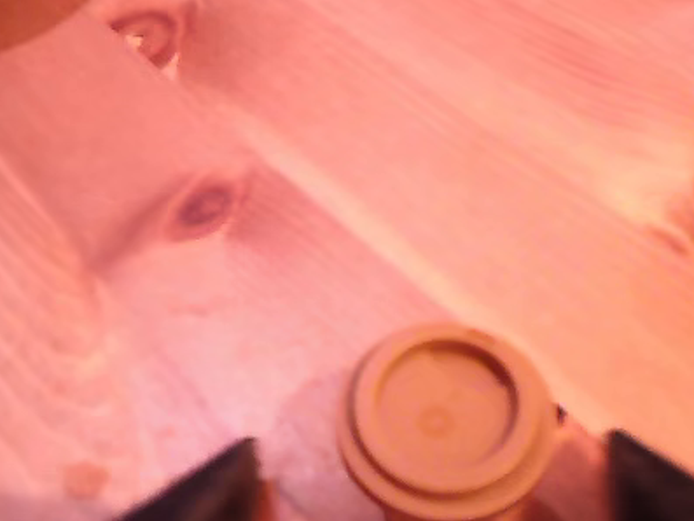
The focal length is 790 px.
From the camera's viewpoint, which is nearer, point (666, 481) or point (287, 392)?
point (666, 481)

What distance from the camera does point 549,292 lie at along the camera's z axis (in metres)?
0.15

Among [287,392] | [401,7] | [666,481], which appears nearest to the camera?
[666,481]

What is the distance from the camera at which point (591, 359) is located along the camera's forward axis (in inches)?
5.57

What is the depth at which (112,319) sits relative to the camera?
0.15m

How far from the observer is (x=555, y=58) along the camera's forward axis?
0.653 feet

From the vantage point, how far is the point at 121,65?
0.668 ft

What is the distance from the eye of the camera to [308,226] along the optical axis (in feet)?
0.55

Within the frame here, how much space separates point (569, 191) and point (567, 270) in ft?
0.07

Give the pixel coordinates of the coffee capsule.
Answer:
(444,425)

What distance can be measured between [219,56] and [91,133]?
1.51 inches

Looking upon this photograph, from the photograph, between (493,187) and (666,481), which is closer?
(666,481)

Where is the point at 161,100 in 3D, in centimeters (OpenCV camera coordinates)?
(-4.4, -3.8, 19.4)

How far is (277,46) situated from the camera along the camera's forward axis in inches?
8.17

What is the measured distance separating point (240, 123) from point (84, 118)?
37 millimetres

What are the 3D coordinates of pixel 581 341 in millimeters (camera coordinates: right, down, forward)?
(44, 15, 144)

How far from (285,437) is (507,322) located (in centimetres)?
4.7

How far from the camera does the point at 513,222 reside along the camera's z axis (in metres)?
0.16

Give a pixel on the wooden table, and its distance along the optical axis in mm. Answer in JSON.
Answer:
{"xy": [586, 119], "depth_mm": 183}
